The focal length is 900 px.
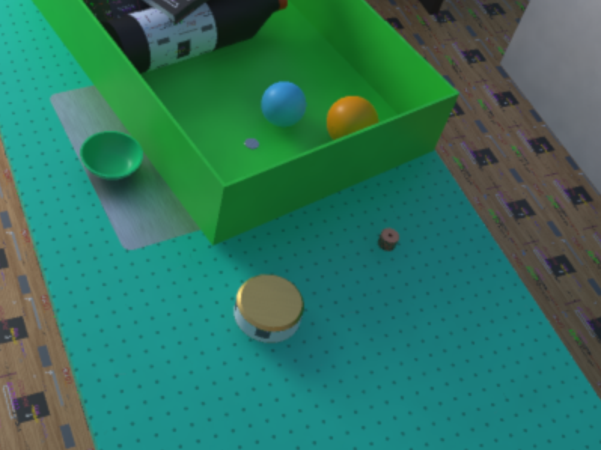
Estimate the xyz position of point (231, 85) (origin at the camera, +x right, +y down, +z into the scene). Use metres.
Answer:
(-0.107, -0.217, 1.393)

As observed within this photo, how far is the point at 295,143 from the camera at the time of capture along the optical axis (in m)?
1.340

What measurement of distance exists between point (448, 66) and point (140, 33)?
1.564 metres

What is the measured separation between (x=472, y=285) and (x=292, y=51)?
0.495 meters

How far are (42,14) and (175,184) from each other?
0.413 m

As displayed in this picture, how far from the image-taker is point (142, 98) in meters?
1.211

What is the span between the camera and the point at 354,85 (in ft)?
4.746

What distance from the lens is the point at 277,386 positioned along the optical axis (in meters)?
1.084

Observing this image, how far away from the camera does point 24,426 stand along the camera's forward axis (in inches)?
69.14

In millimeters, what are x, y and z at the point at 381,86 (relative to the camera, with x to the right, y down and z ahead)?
(128, -218, 1429)

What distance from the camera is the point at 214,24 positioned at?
4.481ft

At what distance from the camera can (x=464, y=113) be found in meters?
2.588

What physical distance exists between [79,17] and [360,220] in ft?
1.645

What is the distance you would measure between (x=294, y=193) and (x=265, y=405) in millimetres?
304

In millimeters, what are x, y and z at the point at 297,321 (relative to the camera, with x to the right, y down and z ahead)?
(-4, 118, 1109)

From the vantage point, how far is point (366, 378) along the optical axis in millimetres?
1115

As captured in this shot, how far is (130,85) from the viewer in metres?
1.228
